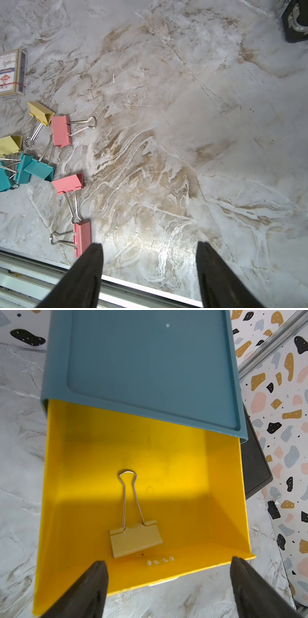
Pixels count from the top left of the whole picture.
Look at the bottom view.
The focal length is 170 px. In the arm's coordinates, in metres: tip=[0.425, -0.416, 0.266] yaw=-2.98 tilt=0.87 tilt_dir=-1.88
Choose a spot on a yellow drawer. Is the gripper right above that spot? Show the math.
Yellow drawer: at (192, 470)
Going straight down, the gripper lands at: (130, 549)
Error right in the picture ≈ 0.074 m
Error up in the picture ≈ 0.081 m
Picture right, in the arm's axes = (cos(yaw), sin(yaw)) = (cos(-2.98), sin(-2.98)) = (-0.987, -0.161)
Picture up, in the arm's axes = (-sin(yaw), cos(yaw)) = (0.161, -0.987)
Move = error right × picture right + error up × picture up = 0.074 × (-0.987, -0.161) + 0.081 × (0.161, -0.987) = (-0.060, -0.092) m
Goal = tip + move = (0.425, -0.416) + (-0.060, -0.092) = (0.365, -0.508) m
Length of the move = √((-0.060)² + (-0.092)²) = 0.110 m
Lined up (within 0.02 m)? 0.110 ≥ 0.02, so no
